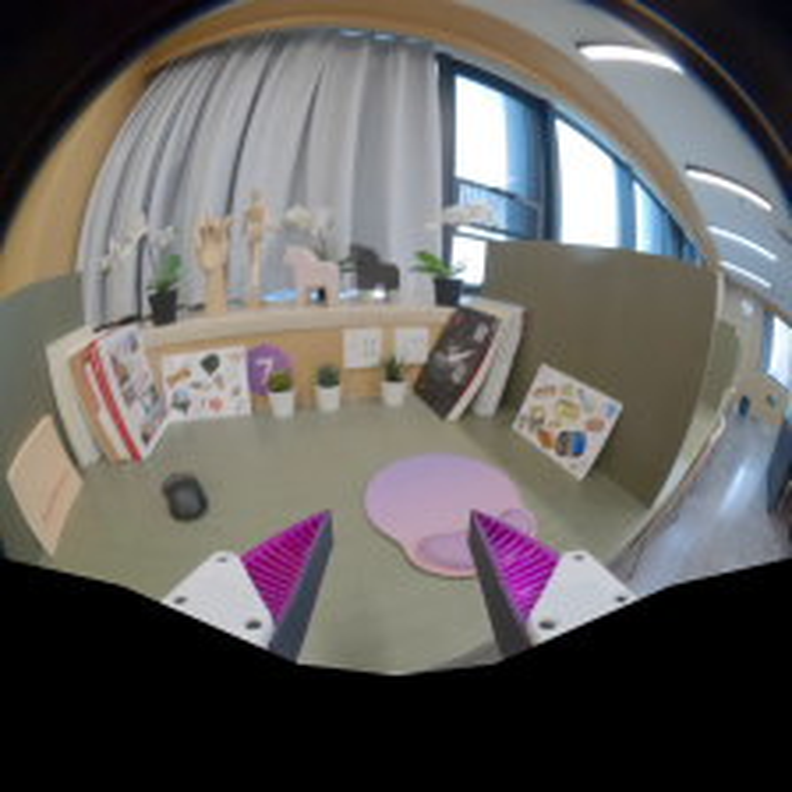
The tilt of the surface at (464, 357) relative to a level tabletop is 66°.
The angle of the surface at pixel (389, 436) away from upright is 90°.
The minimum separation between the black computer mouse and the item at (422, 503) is 23 cm.
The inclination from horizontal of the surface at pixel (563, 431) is 69°.
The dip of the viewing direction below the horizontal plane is 24°.
